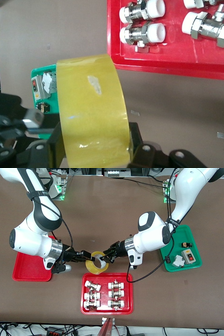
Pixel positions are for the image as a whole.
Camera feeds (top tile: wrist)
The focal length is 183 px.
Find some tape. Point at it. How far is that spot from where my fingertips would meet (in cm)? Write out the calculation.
Where the fingertips would meet: at (99, 131), depth ~ 16.4 cm
Tape: at (94, 114), depth ~ 12.9 cm
Forward = object depth - fingertip depth = 12.9 - 16.4 = -3.5 cm
Right of the fingertips ~ -0.2 cm
Down from the fingertips ~ -2.5 cm
Total distance = sqrt(forward**2 + right**2 + down**2) = sqrt((-3.5)**2 + (-0.2)**2 + (-2.5)**2) = 4.3 cm
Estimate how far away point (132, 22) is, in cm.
42.1
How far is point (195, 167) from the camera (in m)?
0.096
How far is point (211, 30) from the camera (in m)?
0.303
